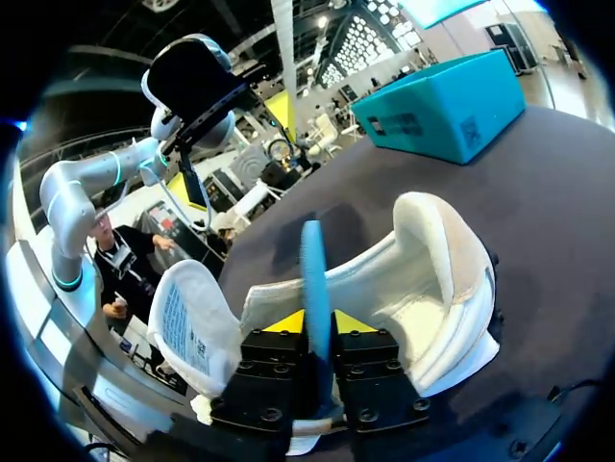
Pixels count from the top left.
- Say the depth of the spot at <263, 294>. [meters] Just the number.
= 0.111
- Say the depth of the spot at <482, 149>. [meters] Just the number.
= 0.229
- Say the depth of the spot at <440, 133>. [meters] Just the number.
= 0.242
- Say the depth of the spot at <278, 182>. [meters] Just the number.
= 2.493
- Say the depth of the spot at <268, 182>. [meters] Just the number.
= 2.519
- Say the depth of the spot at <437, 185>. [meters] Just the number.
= 0.255
